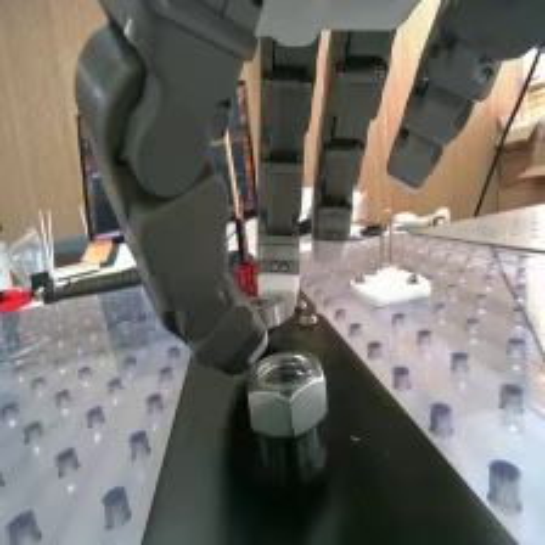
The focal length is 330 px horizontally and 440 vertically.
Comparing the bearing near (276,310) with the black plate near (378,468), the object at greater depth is the bearing.
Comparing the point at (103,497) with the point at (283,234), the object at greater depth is the point at (283,234).
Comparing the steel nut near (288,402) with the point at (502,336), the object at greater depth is the point at (502,336).
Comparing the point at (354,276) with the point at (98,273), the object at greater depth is the point at (98,273).
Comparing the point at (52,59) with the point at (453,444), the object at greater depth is the point at (52,59).
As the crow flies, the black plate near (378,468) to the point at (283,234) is ten centimetres.
